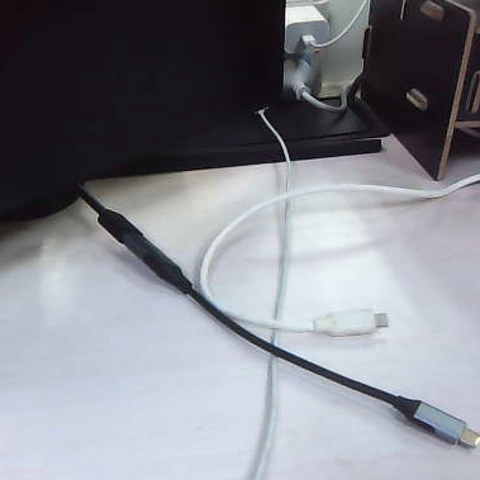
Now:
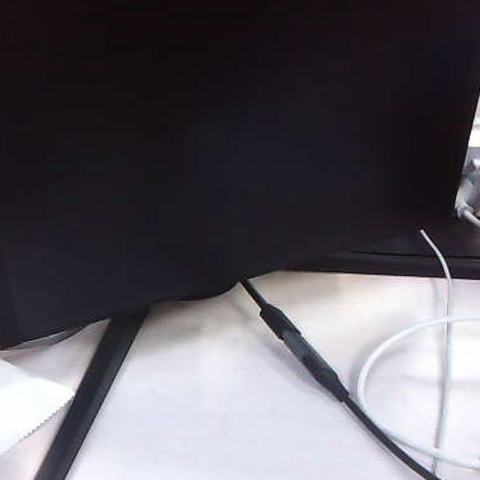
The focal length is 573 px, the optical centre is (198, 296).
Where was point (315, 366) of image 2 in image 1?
[156, 263]
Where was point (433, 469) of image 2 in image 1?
[272, 339]
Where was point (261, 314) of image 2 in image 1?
[99, 220]
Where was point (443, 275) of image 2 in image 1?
[283, 157]
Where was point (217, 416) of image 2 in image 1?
[59, 329]
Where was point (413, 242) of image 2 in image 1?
[256, 132]
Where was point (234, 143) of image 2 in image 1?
[19, 28]
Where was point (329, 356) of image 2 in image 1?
[173, 252]
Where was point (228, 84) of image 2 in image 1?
out of view
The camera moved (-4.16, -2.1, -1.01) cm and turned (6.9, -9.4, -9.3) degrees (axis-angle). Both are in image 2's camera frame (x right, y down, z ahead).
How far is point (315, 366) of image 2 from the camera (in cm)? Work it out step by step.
Match in image 1: (156, 263)
Lens distortion: small
Corrected for the turn = (156, 263) rotated by (-6.9, 9.4, 9.3) degrees = (250, 333)
Shift in x = 250 - 315 = -65 px
Pixels from centre = 250 - 198 = 52 px
Depth = (focal length * move right - pixels from centre * move ahead) / shift = (573 * (-4.16) - 52 * (-1.01)) / (-65) = (-2383.68 - (-52.52)) / (-65) = -2331.16 / (-65) = 35.9 cm
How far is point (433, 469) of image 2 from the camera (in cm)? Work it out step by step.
Match in image 1: (272, 339)
Lens distortion: small
Corrected for the turn = (272, 339) rotated by (-6.9, 9.4, 9.3) degrees = (358, 432)
Shift in x = 358 - 433 = -75 px
Pixels from centre = 358 - 198 = 160 px
Depth = (focal length * move right - pixels from centre * move ahead) / shift = (573 * (-4.16) - 160 * (-1.01)) / (-75) = (-2383.68 - (-161.6)) / (-75) = -2222.08 / (-75) = 29.6 cm
